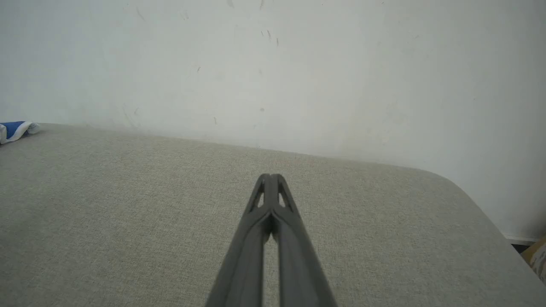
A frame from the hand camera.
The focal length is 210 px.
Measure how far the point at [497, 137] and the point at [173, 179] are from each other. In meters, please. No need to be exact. 0.72
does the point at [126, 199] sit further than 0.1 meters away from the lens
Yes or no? Yes.
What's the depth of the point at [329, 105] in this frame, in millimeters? 501
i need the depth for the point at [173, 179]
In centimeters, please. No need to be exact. 34
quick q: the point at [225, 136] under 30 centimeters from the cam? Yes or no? No.
